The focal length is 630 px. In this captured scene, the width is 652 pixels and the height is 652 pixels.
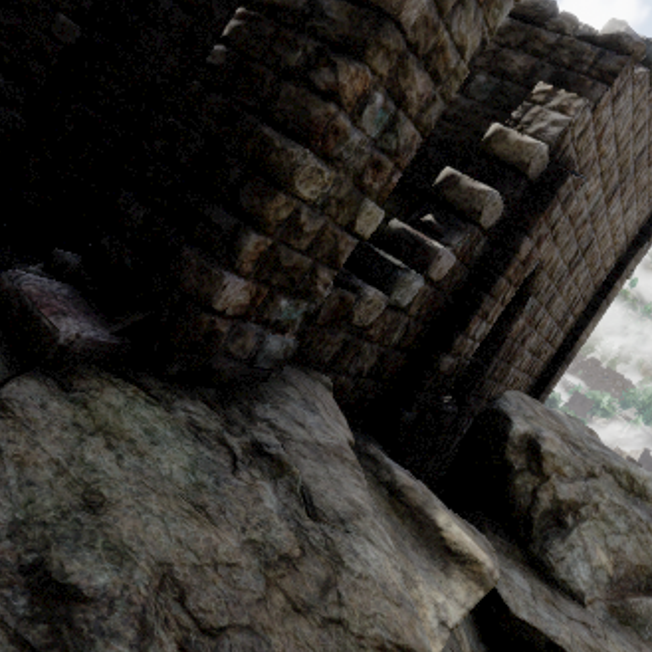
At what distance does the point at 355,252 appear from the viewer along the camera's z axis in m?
7.41

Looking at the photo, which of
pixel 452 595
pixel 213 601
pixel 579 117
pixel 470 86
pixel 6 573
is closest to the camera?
pixel 6 573

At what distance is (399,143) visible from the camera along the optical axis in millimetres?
4929

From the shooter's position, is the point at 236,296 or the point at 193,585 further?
the point at 236,296

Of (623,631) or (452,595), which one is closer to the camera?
(452,595)

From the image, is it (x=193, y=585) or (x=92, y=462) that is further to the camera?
(x=92, y=462)

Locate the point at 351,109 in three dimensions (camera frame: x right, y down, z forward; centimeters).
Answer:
(18, -150, 425)

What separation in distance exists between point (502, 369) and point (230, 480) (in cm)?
1092

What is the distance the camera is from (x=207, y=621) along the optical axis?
283 centimetres

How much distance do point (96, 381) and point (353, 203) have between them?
2306 millimetres

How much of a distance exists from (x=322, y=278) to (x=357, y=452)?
7.14ft

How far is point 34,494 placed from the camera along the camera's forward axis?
287 cm

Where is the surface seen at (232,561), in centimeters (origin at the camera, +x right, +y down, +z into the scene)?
(-45, 113, 319)

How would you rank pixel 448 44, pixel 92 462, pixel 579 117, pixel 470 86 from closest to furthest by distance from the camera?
pixel 92 462 → pixel 448 44 → pixel 579 117 → pixel 470 86

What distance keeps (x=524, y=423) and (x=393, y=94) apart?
601cm

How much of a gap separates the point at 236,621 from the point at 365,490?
198 centimetres

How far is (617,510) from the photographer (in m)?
9.72

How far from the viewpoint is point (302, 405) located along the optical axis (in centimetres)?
552

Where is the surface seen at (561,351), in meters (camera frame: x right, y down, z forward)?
(6.37, 0.62, 17.25)

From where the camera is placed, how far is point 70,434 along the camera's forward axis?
3392 mm

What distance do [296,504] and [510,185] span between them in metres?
5.87

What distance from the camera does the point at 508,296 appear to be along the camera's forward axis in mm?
9740

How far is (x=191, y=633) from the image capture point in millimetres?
2734
